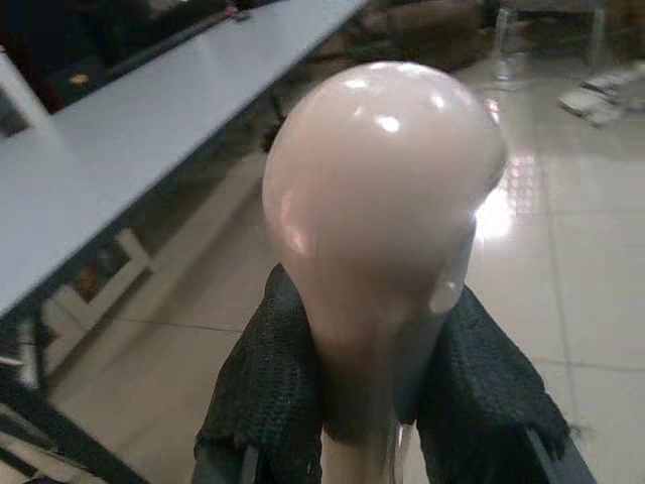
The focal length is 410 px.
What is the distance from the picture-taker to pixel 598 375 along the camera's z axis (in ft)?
2.521

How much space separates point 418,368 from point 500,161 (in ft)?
0.119

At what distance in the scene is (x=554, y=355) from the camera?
814 millimetres

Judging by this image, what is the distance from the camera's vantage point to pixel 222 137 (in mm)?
541

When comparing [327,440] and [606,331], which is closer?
[327,440]

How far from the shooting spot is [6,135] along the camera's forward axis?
40.67 inches

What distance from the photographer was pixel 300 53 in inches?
28.31

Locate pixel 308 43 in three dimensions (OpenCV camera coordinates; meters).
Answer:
(-0.034, -0.368, 0.758)

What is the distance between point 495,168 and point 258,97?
0.591m

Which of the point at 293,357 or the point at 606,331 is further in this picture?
the point at 606,331

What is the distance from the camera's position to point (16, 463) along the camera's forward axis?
0.867 metres

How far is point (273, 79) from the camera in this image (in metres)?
0.641

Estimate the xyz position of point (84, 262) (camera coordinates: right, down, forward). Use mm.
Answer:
(-232, 19, 390)

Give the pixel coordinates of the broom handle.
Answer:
(377,232)

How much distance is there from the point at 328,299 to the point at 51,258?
40.5cm

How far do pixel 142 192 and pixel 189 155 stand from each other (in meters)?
0.081

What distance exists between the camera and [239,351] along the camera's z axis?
7.1 centimetres
